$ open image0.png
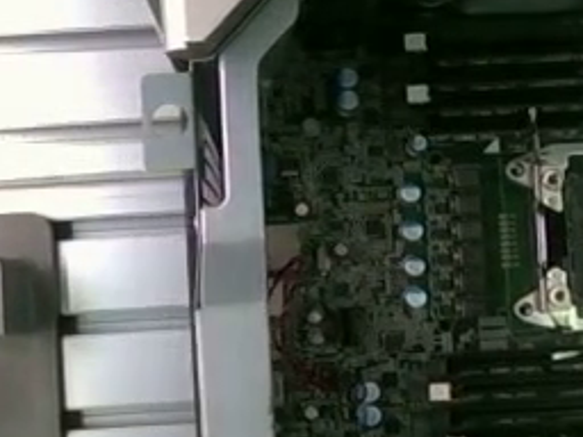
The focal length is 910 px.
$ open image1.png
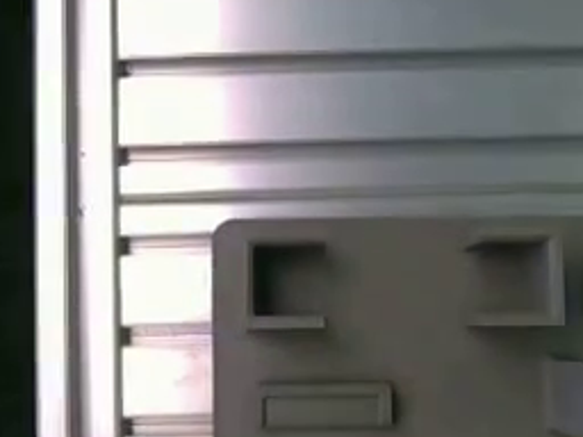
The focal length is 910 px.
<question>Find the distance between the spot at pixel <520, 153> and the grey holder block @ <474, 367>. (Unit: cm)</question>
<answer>Approximately 9.7 centimeters</answer>
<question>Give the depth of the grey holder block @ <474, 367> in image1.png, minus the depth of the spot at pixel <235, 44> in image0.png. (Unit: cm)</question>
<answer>15.8 centimeters</answer>
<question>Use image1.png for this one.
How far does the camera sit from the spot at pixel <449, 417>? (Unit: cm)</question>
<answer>Approximately 38.5 centimeters</answer>
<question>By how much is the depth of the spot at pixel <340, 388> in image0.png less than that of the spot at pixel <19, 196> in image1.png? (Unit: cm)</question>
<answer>88.1 centimeters</answer>
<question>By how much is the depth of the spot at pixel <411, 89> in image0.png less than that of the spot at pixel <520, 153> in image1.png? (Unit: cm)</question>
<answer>5.5 centimeters</answer>
